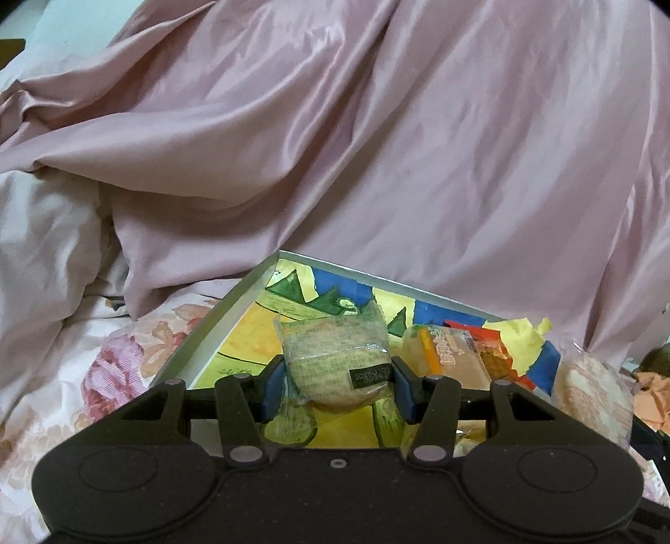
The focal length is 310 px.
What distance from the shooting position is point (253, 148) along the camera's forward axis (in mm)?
260

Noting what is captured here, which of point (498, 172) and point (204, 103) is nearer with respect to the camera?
point (204, 103)

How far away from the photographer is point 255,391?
10.2 centimetres

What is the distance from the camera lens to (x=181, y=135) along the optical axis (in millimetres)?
203

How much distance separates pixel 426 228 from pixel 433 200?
4.2 cm

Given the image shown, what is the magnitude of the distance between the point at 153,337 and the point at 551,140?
513mm

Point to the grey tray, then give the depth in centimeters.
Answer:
(218,320), 22.9 centimeters

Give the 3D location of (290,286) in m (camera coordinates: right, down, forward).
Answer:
(-0.054, -0.002, 0.349)

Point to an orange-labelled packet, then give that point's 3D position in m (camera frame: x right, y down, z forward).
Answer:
(446, 356), at (0.070, 0.044, 0.192)

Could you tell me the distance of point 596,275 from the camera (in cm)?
44.5

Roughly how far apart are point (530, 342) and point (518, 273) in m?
0.136

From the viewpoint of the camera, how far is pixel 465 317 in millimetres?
366

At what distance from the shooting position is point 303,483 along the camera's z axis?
0.168 ft

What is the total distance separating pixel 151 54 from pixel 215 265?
0.285 metres

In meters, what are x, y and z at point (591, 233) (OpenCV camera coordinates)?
(0.416, -0.090, 0.385)

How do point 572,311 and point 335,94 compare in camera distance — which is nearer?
point 335,94

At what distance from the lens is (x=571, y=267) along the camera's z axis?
0.422m

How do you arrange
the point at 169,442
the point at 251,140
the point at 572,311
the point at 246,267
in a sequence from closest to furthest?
the point at 169,442
the point at 251,140
the point at 246,267
the point at 572,311

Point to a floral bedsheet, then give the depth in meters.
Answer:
[101, 364], 0.190 meters

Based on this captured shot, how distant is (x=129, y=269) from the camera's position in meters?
0.262
